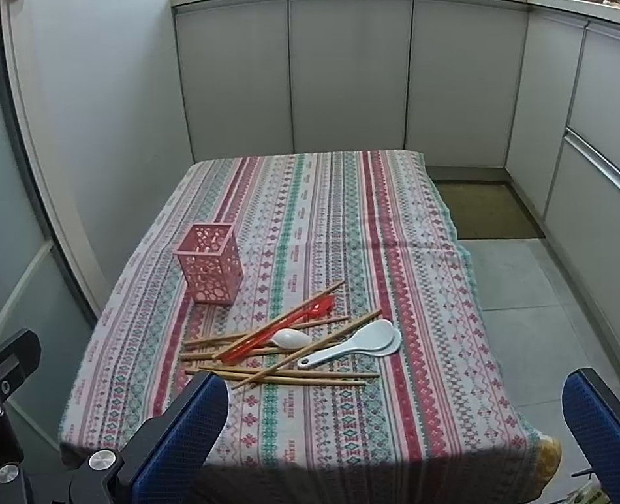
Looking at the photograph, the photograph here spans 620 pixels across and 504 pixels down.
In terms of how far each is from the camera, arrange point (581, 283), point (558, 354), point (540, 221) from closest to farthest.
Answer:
point (558, 354) → point (581, 283) → point (540, 221)

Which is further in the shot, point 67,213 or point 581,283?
point 581,283

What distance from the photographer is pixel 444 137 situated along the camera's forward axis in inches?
54.29

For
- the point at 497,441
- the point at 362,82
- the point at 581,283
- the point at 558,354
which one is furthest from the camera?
the point at 362,82

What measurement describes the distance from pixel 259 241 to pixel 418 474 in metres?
0.481

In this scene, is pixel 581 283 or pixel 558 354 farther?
pixel 581 283

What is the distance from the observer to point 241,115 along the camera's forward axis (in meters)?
1.389

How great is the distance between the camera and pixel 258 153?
1.477 m

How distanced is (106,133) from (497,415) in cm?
102.3

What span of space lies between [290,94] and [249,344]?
103.7cm

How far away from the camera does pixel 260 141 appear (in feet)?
4.743

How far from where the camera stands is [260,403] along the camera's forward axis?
469 mm

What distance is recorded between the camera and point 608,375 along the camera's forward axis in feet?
2.419

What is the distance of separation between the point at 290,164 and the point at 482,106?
0.792 metres

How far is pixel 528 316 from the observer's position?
0.929 metres

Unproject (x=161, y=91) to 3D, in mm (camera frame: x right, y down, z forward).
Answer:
(-508, -512, 1187)

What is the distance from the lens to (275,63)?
4.153ft

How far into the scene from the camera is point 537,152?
1131mm

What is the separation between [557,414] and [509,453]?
1.453 feet

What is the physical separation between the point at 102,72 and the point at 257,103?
62.6 centimetres

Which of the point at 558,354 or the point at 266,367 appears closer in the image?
the point at 266,367

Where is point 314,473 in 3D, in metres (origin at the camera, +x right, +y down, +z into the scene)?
(-0.005, 0.246, 0.403)

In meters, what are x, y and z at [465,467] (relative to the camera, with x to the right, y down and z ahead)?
(0.170, 0.255, 0.397)
